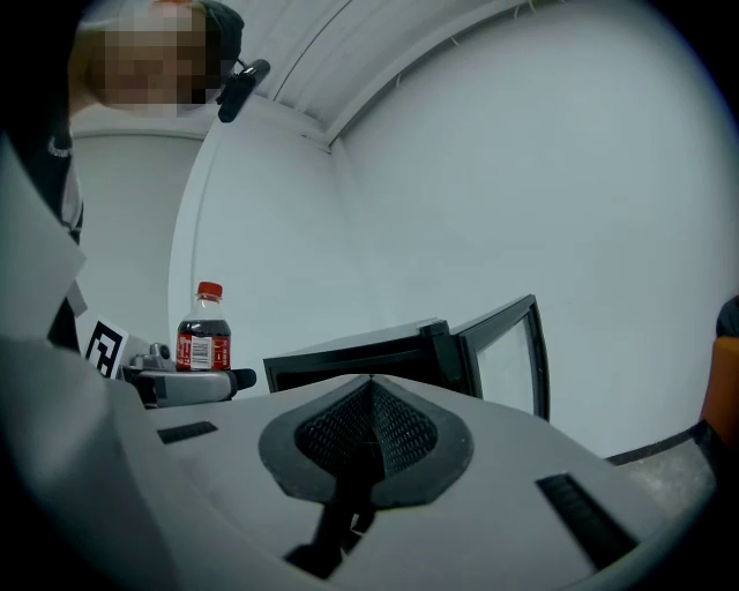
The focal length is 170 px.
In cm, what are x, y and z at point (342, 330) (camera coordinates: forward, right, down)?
(96.1, -16.3, 21.6)

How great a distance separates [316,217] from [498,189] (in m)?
1.031

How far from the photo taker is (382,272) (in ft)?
3.501

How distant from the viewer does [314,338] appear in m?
0.833

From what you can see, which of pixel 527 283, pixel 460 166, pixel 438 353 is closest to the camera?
pixel 438 353

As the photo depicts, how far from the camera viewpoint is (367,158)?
3.692 feet

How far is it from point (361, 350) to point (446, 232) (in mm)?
779

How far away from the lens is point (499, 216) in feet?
2.101

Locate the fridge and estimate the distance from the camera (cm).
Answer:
[357, 351], 27.7 cm

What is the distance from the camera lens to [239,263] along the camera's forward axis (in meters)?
0.676

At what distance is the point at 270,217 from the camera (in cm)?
83.6

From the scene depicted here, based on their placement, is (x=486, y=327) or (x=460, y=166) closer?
(x=486, y=327)

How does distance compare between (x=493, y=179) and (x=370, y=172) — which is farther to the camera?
(x=370, y=172)

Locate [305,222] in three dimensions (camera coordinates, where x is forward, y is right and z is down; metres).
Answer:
(0.990, -0.404, -0.431)

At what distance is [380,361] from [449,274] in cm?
70.2

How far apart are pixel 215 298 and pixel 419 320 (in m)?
0.900

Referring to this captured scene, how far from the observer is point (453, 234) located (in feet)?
2.615

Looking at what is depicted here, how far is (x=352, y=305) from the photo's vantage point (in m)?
1.064
